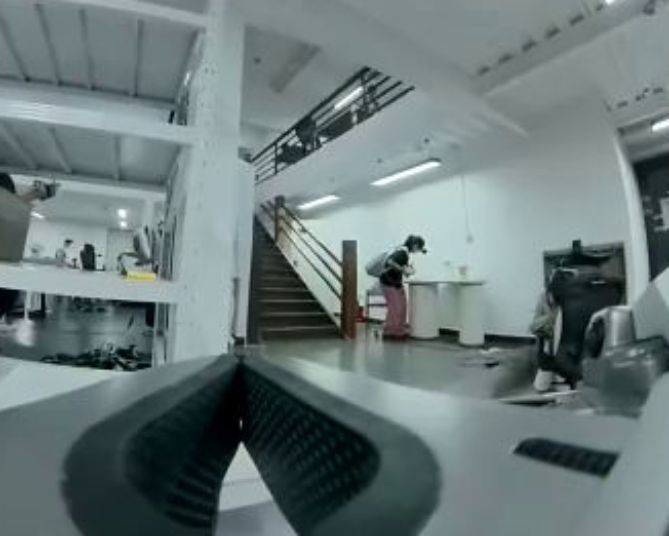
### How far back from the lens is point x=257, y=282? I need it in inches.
140.0 inches.

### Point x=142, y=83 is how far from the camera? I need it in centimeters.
96.8 centimeters.

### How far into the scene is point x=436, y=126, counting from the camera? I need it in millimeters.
3634 millimeters.

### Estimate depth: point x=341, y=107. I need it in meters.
4.594 meters.

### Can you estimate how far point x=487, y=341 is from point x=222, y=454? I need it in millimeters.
4290 millimeters.

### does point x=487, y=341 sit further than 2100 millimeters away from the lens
Yes.

